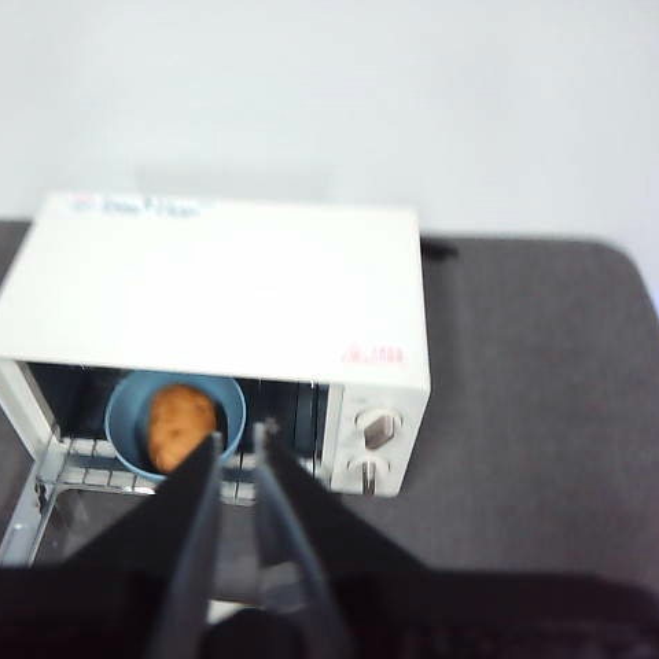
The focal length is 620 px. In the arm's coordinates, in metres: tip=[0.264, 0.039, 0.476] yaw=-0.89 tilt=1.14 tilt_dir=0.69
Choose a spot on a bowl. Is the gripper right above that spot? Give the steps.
Bowl: pixel (175, 419)
Where the gripper would land: below the image
Error right in the image ≈ -0.057 m
Error up in the image ≈ 0.225 m
Image right, in the arm's axes = (cos(yaw), sin(yaw)) = (cos(-0.89), sin(-0.89)) = (0.629, -0.777)
Image up, in the arm's axes = (-sin(yaw), cos(yaw)) = (0.777, 0.629)
Move = error right × image right + error up × image up = -0.057 × (0.629, -0.777) + 0.225 × (0.777, 0.629) = (0.139, 0.186) m
Goal = tip + move = (0.264, 0.039) + (0.139, 0.186) = (0.403, 0.225) m
Distance to move = √(0.139² + 0.186²) = 0.232 m
Lined up (within 0.02 m)? 0.232 ≥ 0.02, so no
